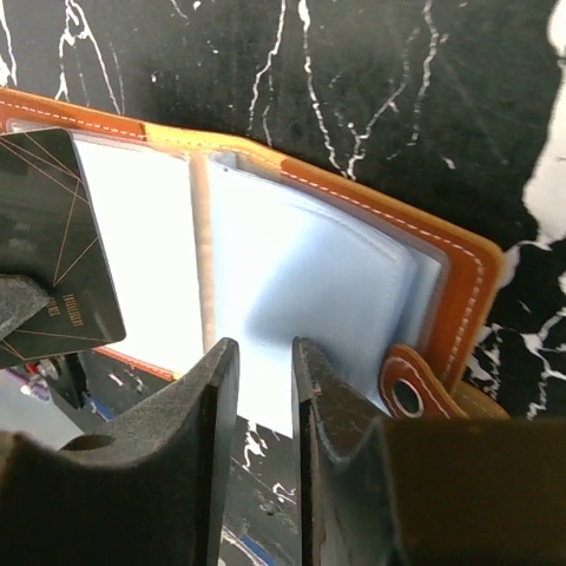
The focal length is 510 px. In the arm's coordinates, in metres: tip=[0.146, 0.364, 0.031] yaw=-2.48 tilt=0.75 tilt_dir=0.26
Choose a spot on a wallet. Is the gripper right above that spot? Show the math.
Wallet: at (264, 254)
Going straight down, the gripper lands at: (274, 339)
Error right in the image ≈ -0.003 m
Error up in the image ≈ 0.028 m
Image right, in the arm's axes = (cos(yaw), sin(yaw)) = (cos(-2.48), sin(-2.48)) = (-0.789, -0.614)
Image up, in the arm's axes = (-sin(yaw), cos(yaw)) = (0.614, -0.789)
Move = error right * image right + error up * image up = -0.003 * (-0.789, -0.614) + 0.028 * (0.614, -0.789) = (0.020, -0.020) m
Goal = tip + move = (0.146, 0.364) + (0.020, -0.020) = (0.166, 0.344) m
Length of the move = sqrt(0.020^2 + (-0.020)^2) = 0.028 m
Lined up (within 0.02 m)? 0.028 >= 0.02, so no
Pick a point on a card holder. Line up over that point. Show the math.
Card holder: at (448, 254)
Going straight down, the gripper lands at: (274, 339)
Error right in the image ≈ 0.045 m
Error up in the image ≈ 0.045 m
Image right, in the arm's axes = (cos(yaw), sin(yaw)) = (cos(-2.48), sin(-2.48)) = (-0.789, -0.614)
Image up, in the arm's axes = (-sin(yaw), cos(yaw)) = (0.614, -0.789)
Move = error right * image right + error up * image up = 0.045 * (-0.789, -0.614) + 0.045 * (0.614, -0.789) = (-0.008, -0.063) m
Goal = tip + move = (0.146, 0.364) + (-0.008, -0.063) = (0.138, 0.301) m
Length of the move = sqrt((-0.008)^2 + (-0.063)^2) = 0.064 m
Lined up to begin with (within 0.02 m)? 0.064 >= 0.02, so no
